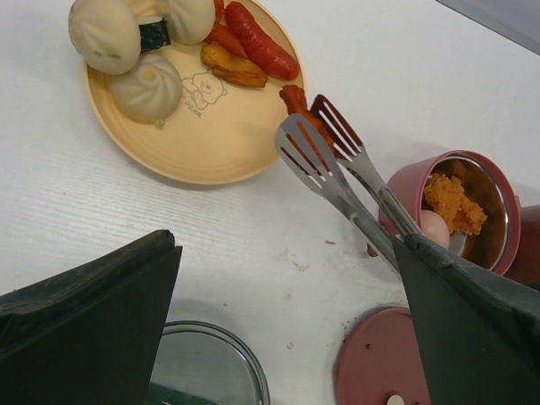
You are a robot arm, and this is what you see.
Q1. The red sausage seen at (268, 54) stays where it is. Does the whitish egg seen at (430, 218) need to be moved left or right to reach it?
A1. left

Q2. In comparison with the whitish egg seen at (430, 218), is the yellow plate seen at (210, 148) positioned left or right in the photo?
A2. left

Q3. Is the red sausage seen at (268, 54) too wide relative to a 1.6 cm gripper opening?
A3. yes

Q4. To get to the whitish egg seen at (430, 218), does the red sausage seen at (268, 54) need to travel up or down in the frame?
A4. down

